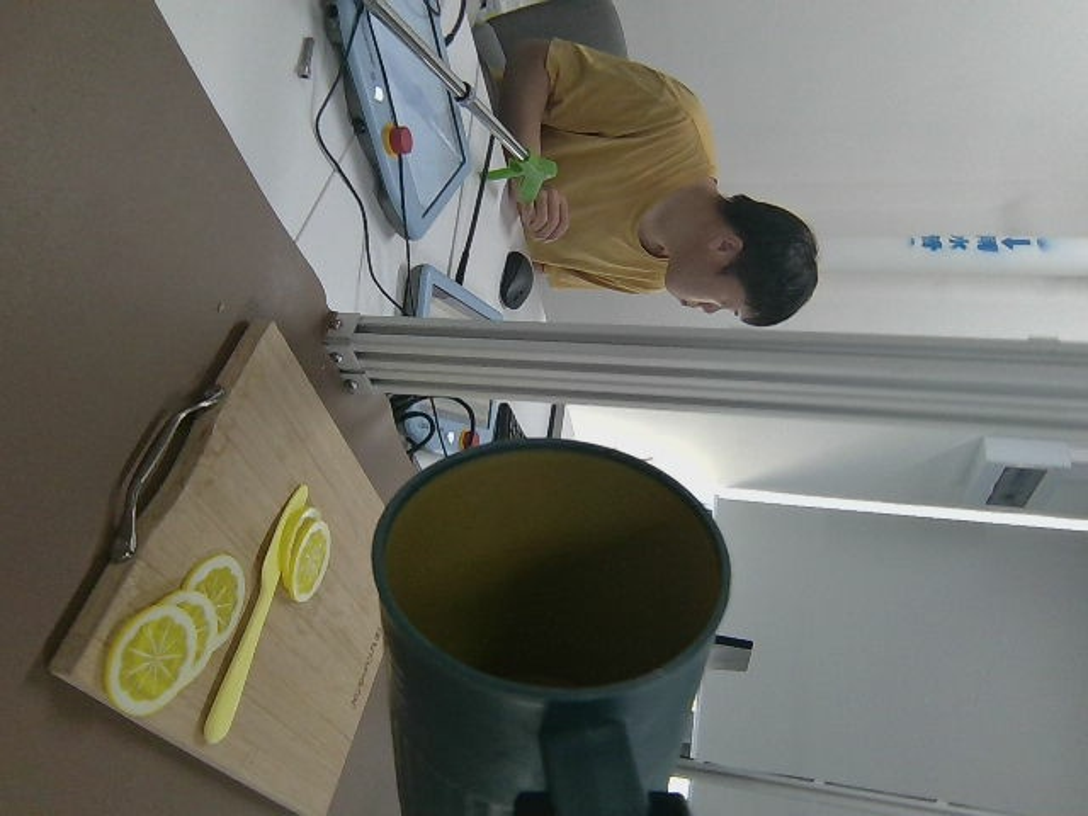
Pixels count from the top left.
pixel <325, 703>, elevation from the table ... 0.6 inches.
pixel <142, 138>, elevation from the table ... 0.0 inches.
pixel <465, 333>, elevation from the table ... 4.6 inches.
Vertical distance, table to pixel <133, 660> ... 0.9 inches.
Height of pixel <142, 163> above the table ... 0.0 inches.
